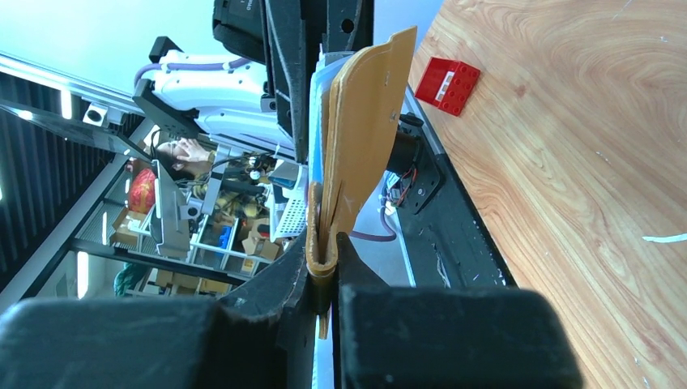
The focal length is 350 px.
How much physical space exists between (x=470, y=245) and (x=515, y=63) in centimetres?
20.9

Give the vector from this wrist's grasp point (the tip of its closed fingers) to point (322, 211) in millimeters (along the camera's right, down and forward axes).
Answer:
(0, -12, -35)

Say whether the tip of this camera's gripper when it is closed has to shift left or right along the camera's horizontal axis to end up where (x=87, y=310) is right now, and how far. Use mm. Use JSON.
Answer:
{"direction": "left", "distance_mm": 19}

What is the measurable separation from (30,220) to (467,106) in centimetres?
481.2

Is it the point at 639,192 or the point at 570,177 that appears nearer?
the point at 639,192

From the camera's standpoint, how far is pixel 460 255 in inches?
14.97

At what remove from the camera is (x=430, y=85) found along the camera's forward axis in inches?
19.82

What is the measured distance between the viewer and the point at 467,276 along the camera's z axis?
36.1 centimetres

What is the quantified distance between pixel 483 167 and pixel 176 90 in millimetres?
372

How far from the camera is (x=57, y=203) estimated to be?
4.090 m

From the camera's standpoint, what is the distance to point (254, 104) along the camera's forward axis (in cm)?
41.2

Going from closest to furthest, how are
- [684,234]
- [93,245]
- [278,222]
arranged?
[684,234], [278,222], [93,245]

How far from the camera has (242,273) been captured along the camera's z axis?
454.5cm

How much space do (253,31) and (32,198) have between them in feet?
15.312

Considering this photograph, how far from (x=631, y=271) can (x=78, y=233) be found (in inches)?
209.66

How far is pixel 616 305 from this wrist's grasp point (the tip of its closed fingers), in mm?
207

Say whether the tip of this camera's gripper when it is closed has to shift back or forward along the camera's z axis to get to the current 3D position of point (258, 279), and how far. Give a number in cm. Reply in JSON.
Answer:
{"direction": "back", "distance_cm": 6.0}

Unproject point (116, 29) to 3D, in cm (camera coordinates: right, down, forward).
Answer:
(-44.4, -32.4, 68.3)

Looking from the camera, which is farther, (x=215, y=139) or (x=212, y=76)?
(x=215, y=139)

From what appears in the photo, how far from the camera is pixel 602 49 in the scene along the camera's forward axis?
0.287 metres

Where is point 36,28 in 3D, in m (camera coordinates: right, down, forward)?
(-0.594, -0.321, 0.675)

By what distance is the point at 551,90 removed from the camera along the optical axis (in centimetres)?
32.6

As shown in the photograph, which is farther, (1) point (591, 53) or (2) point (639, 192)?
(1) point (591, 53)

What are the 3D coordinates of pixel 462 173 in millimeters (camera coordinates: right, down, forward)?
(149, -24, 420)

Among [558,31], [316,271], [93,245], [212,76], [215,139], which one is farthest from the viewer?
[93,245]

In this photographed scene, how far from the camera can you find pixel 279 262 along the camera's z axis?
3.97 inches

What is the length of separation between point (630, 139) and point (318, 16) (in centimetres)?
23.2
